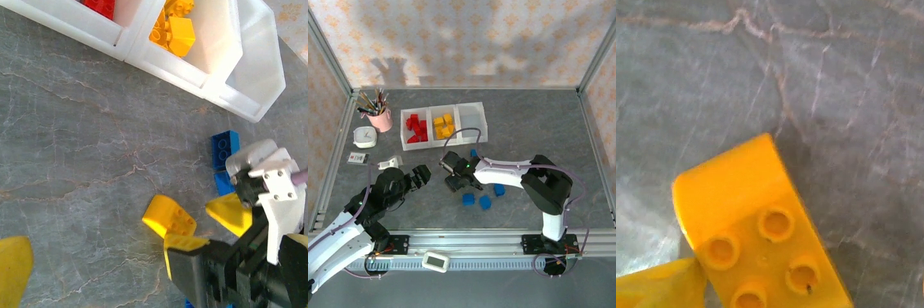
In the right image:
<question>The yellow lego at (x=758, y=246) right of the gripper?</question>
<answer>no</answer>
